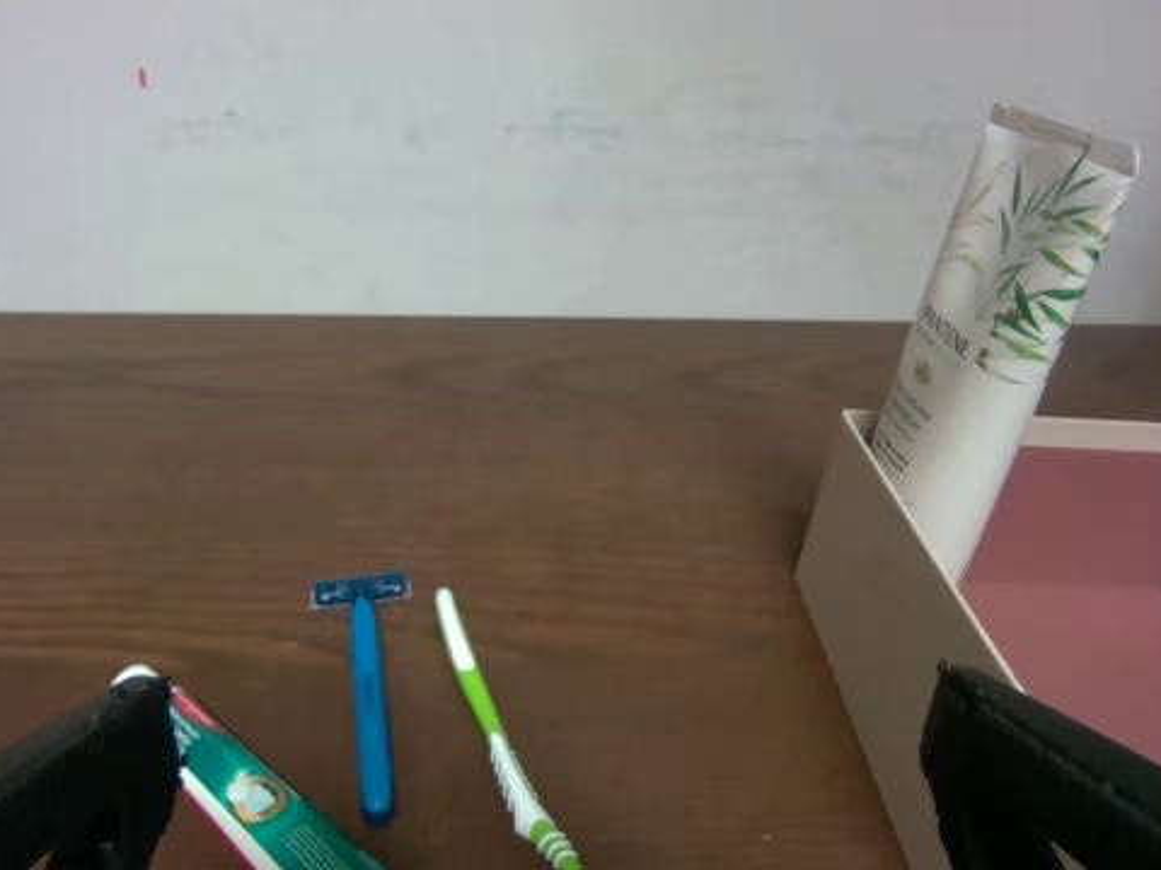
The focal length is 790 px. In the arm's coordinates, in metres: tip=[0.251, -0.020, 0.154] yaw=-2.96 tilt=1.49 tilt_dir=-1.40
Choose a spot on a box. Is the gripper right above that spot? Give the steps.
Box: at (1123, 607)
Where the gripper would land: below the picture
Gap right in the picture ≈ 0.287 m
Gap up in the picture ≈ 0.205 m
Picture right, in the arm's axes = (cos(yaw), sin(yaw)) = (cos(-2.96), sin(-2.96)) = (-0.984, -0.181)
Picture up, in the arm's axes = (-sin(yaw), cos(yaw)) = (0.181, -0.984)
Move = gap right × picture right + gap up × picture up = 0.287 × (-0.984, -0.181) + 0.205 × (0.181, -0.984) = (-0.245, -0.254) m
New position = tip + move = (0.251, -0.020) + (-0.245, -0.254) = (0.006, -0.274) m
Distance to move = √((-0.245)² + (-0.254)²) = 0.353 m
Lined up (within 0.02 m)? 0.353 ≥ 0.02, so no
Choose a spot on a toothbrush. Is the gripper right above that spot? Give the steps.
Toothbrush: at (533, 820)
Where the gripper would land: below the picture
Gap right in the picture ≈ 0.011 m
Gap up in the picture ≈ 0.087 m
Picture right, in the arm's axes = (cos(yaw), sin(yaw)) = (cos(-2.96), sin(-2.96)) = (-0.984, -0.181)
Picture up, in the arm's axes = (-sin(yaw), cos(yaw)) = (0.181, -0.984)
Move = gap right × picture right + gap up × picture up = 0.011 × (-0.984, -0.181) + 0.087 × (0.181, -0.984) = (0.005, -0.088) m
New position = tip + move = (0.251, -0.020) + (0.005, -0.088) = (0.256, -0.108) m
Distance to move = √(0.005² + (-0.088)²) = 0.088 m
Lined up (within 0.02 m)? 0.088 ≥ 0.02, so no
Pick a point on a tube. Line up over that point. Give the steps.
Tube: at (1053, 172)
Where the gripper would land: below the picture
Gap right in the picture ≈ 0.150 m
Gap up in the picture ≈ 0.171 m
Picture right, in the arm's axes = (cos(yaw), sin(yaw)) = (cos(-2.96), sin(-2.96)) = (-0.984, -0.181)
Picture up, in the arm's axes = (-sin(yaw), cos(yaw)) = (0.181, -0.984)
Move = gap right × picture right + gap up × picture up = 0.150 × (-0.984, -0.181) + 0.171 × (0.181, -0.984) = (-0.117, -0.195) m
New position = tip + move = (0.251, -0.020) + (-0.117, -0.195) = (0.134, -0.215) m
Distance to move = √((-0.117)² + (-0.195)²) = 0.227 m
Lined up before moving (within 0.02 m)? 0.227 ≥ 0.02, so no
